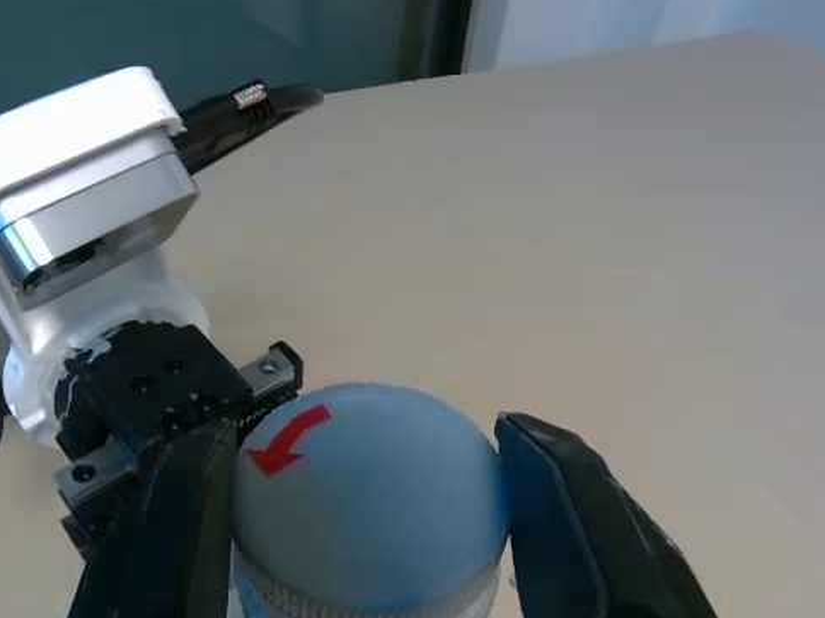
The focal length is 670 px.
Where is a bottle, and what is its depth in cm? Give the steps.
Position in the image: (370, 504)
Edge pixels: (237, 550), (501, 550)
Size in the image = 501 − 237 = 264 px
Actual size ≈ 4.4 cm
Distance = focal length × actual size ÷ size in the image = 670 × 4.4 ÷ 264 = 11.2 cm
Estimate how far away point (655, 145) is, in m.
0.650
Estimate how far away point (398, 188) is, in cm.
57.8
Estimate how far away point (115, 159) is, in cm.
15.3
